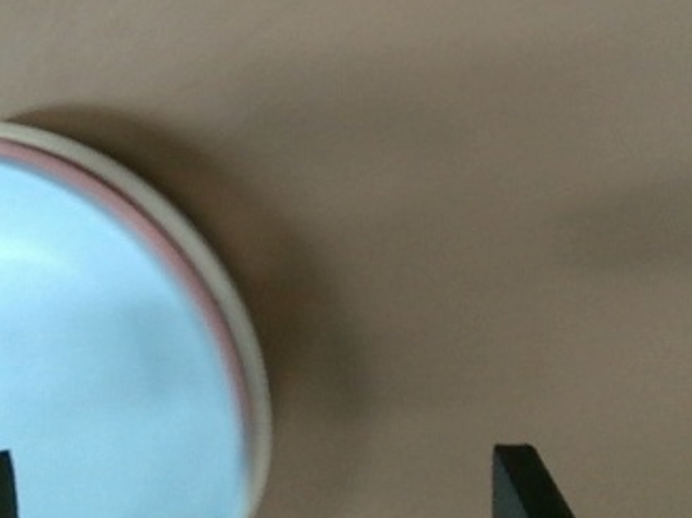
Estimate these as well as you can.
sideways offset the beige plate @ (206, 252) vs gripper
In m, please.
0.023 m to the left, more or less.

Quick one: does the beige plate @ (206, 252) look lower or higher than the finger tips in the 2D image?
The beige plate @ (206, 252) is higher in the 2D image.

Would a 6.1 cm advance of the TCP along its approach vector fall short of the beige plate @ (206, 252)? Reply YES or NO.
YES

